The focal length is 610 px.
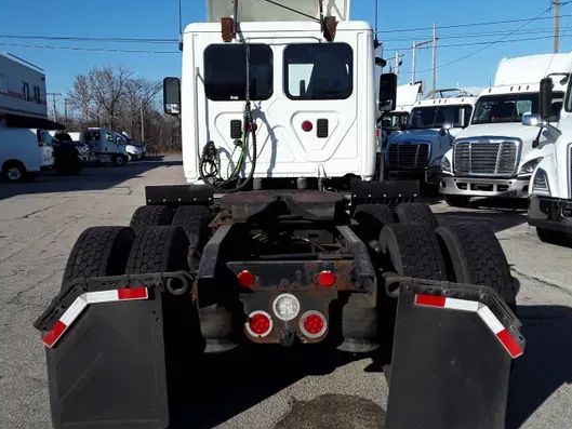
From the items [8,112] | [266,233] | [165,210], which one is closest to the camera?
[266,233]

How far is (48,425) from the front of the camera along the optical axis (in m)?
3.60

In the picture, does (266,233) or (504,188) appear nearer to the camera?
(266,233)

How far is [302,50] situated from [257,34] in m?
0.52

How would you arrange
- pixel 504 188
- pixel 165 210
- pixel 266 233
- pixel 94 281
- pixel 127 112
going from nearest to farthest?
pixel 94 281 < pixel 266 233 < pixel 165 210 < pixel 504 188 < pixel 127 112

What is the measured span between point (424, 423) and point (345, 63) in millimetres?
4371

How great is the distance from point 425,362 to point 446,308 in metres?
0.31

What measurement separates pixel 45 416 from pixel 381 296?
2151 mm

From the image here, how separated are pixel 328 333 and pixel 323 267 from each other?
0.38 m

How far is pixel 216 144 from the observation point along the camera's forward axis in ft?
22.4

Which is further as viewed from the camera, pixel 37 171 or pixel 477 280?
pixel 37 171

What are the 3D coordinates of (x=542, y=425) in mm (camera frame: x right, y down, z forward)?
(1482, 1219, 3611)

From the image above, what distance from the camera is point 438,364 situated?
3203 mm

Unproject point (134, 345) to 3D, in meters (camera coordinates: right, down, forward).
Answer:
(-0.79, 0.69, 3.21)

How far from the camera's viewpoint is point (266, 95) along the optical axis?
265 inches

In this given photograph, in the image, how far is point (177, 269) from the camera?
3.77m

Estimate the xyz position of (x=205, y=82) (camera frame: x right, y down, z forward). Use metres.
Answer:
(-0.88, -1.45, 6.70)

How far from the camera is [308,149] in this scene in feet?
22.4

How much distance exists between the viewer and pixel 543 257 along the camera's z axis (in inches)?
335

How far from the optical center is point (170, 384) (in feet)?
12.6

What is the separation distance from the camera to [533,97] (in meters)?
14.0

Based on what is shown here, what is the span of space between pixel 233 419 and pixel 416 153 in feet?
45.8

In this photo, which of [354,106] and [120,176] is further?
[120,176]
